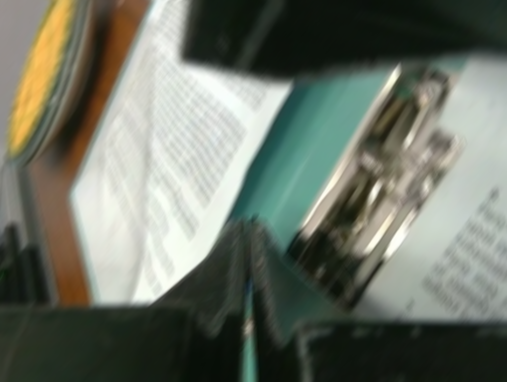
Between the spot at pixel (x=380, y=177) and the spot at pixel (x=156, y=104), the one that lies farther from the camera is the spot at pixel (x=156, y=104).
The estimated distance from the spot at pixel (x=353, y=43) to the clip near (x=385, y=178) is 2.5 inches.
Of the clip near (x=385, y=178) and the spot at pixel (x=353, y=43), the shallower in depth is the spot at pixel (x=353, y=43).
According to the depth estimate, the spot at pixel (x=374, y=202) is 5.4 inches from the camera.
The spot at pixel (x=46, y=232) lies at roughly 16.3 inches from the camera.
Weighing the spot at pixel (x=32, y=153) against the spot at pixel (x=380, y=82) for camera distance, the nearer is the spot at pixel (x=380, y=82).
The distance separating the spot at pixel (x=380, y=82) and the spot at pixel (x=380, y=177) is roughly 1.2 inches.
